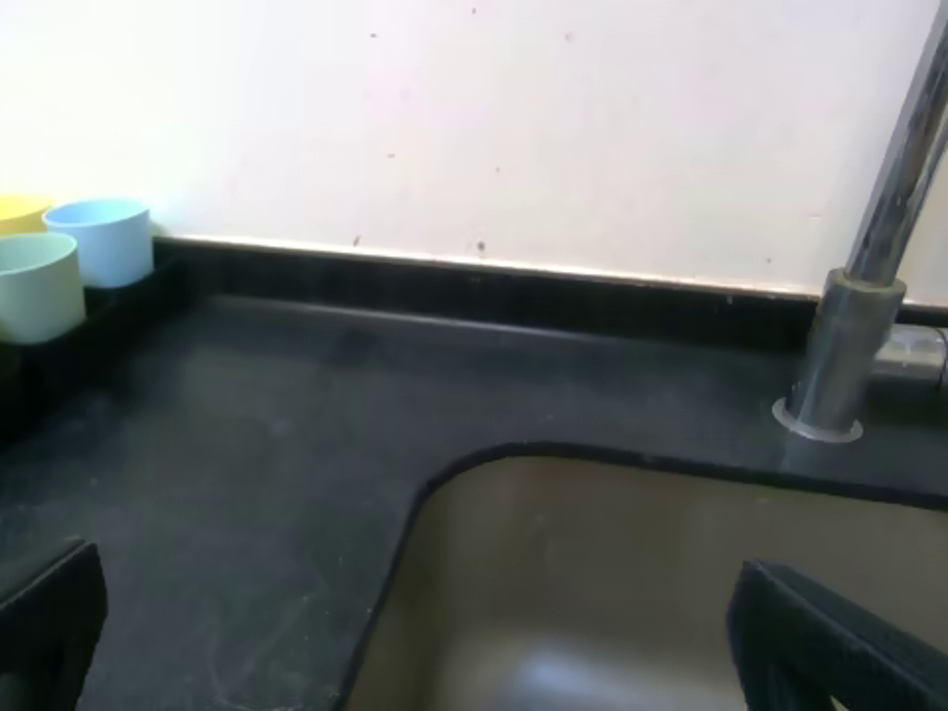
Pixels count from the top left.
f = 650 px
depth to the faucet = 34.7 cm
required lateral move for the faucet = Right
